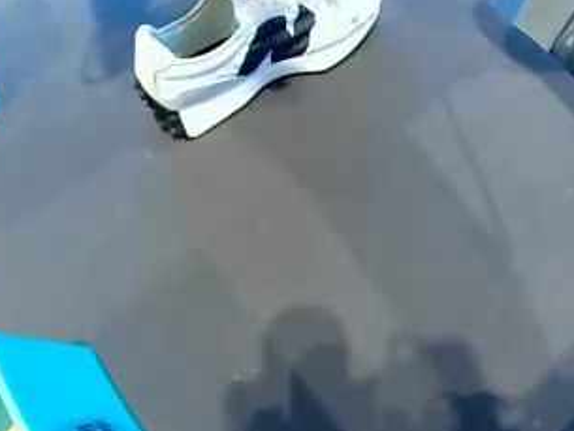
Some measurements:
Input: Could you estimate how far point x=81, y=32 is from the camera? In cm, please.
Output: About 50.5 cm
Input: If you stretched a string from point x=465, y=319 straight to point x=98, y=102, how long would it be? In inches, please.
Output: About 18.4 in
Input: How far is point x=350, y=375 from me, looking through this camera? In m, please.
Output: About 0.303 m
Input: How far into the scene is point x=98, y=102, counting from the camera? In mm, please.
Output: About 440 mm
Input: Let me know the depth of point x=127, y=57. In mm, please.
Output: About 464 mm
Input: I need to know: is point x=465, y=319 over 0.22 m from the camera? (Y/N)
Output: Y
